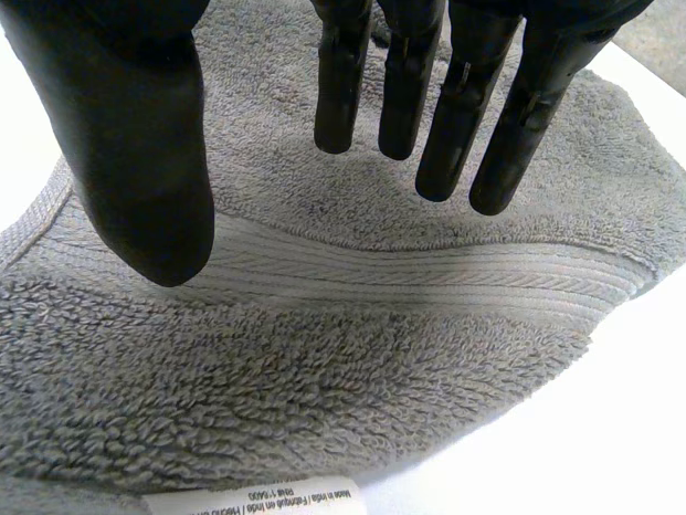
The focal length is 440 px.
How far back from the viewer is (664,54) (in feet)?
2.092

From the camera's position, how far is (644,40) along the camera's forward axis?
655 mm

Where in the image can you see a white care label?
[257,505]

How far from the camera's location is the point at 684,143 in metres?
0.449

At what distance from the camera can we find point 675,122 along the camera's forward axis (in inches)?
19.61
